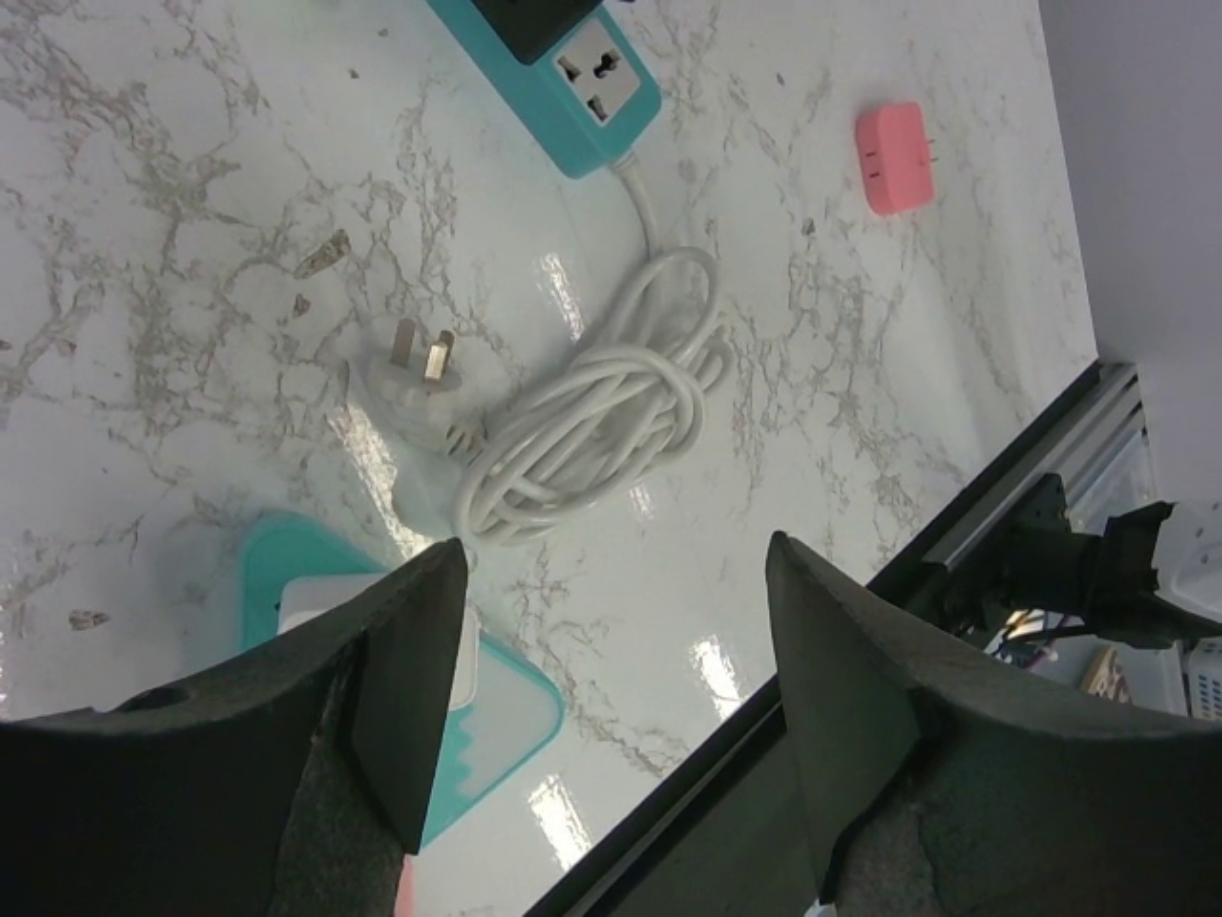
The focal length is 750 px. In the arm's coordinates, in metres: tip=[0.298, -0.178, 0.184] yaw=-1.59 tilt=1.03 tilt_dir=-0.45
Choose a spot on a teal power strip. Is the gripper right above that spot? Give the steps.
Teal power strip: pixel (587, 96)
Where the gripper would land: (363, 513)
Offset right in the picture ≈ 0.082 m
Offset up in the picture ≈ 0.174 m
Picture right, in the arm's axes = (cos(yaw), sin(yaw)) = (cos(-1.59), sin(-1.59)) = (-0.019, -1.000)
Picture up, in the arm's axes = (-sin(yaw), cos(yaw)) = (1.000, -0.019)
Move = offset right × picture right + offset up × picture up = 0.082 × (-0.019, -1.000) + 0.174 × (1.000, -0.019) = (0.172, -0.085) m
Goal = tip + move = (0.298, -0.178) + (0.172, -0.085) = (0.470, -0.263) m
Distance to move = √(0.172² + (-0.085)²) = 0.192 m
Lined up (within 0.02 m)? 0.192 ≥ 0.02, so no
